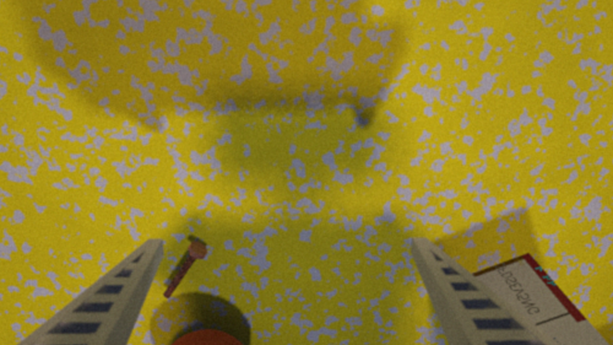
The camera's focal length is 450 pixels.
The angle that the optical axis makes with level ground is 64°.
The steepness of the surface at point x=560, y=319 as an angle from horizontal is 90°.
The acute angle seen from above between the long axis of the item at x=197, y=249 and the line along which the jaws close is 57°.
